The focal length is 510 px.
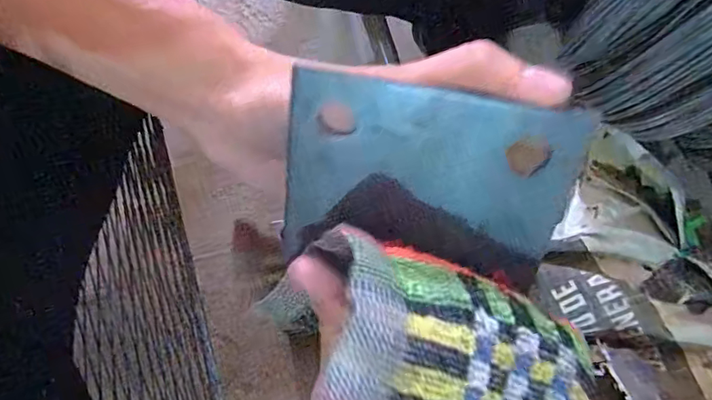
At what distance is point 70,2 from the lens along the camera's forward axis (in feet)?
0.652

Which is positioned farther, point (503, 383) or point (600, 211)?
point (600, 211)

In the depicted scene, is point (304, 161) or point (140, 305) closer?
point (304, 161)

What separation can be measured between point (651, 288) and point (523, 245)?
40.1cm

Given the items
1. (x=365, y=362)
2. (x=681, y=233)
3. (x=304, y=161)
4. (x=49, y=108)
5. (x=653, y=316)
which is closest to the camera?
(x=365, y=362)

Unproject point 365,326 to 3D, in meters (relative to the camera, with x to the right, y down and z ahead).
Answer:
(0.003, 0.035, 0.139)

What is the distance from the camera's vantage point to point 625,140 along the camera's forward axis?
0.529 m

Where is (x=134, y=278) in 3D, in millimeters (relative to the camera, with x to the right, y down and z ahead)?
(-188, 66, 434)

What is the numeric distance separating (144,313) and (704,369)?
0.518m

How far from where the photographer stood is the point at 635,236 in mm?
499

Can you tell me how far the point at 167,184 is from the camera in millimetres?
374

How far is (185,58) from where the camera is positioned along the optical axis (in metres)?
0.199

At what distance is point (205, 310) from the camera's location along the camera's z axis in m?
0.371

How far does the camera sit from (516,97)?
0.532 feet

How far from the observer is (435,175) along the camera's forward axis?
0.180 meters

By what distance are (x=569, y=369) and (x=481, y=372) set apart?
0.035m

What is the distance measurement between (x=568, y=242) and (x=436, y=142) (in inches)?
15.12

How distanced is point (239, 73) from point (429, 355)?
124 mm

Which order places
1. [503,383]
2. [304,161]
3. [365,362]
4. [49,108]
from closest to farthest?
[365,362] < [503,383] < [304,161] < [49,108]

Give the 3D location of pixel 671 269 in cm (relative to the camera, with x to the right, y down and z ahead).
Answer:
(32.4, 7.2, 51.2)

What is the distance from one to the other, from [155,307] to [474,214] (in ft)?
1.074

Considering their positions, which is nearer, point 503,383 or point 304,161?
point 503,383

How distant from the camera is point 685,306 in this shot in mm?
491
